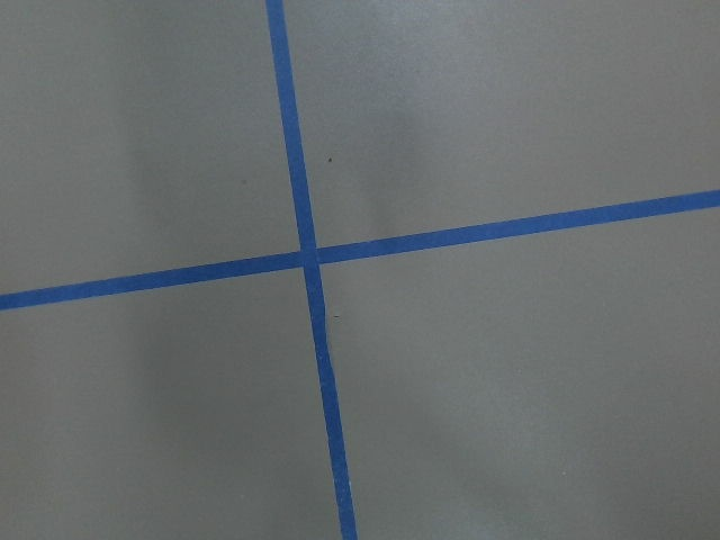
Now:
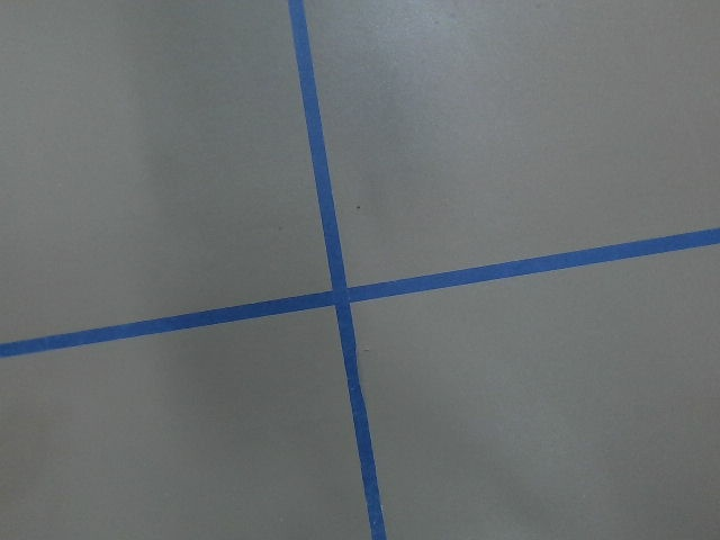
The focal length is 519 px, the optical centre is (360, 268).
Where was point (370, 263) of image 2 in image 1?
[342, 222]
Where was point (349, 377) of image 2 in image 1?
[317, 345]
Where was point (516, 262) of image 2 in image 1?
[500, 223]
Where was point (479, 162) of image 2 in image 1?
[463, 113]
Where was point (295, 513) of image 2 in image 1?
[257, 490]
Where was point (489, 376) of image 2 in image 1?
[468, 345]
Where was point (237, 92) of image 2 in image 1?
[198, 29]
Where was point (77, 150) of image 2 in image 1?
[18, 90]
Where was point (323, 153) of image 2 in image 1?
[292, 99]
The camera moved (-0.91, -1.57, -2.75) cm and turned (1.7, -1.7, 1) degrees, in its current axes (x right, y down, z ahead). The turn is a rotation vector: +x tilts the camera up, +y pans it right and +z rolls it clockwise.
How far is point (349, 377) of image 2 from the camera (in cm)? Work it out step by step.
Match in image 1: (317, 345)
Lens distortion: small
Without the rotation = (317, 345) rotated by (-1.7, 1.7, -1) degrees = (334, 361)
Disparity in y = 361 − 377 = -16 px
Pixels from centre = 361 − 268 = 93 px
Depth = (focal length × move down − pixels from centre × move ahead) / disparity = (519 × (-1.57) − 93 × (-2.75)) / (-16) = (-814.83 − (-255.75)) / (-16) = -559.08 / (-16) = 34.9 cm
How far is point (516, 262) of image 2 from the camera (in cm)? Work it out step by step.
Match in image 1: (500, 223)
Lens distortion: small
Without the rotation = (500, 223) rotated by (-1.7, 1.7, -1) degrees = (516, 236)
Disparity in y = 236 − 262 = -26 px
Pixels from centre = 236 − 268 = -32 px
Depth = (focal length × move down − pixels from centre × move ahead) / disparity = (519 × (-1.57) − (-32) × (-2.75)) / (-26) = (-814.83 − 88) / (-26) = -902.83 / (-26) = 34.7 cm
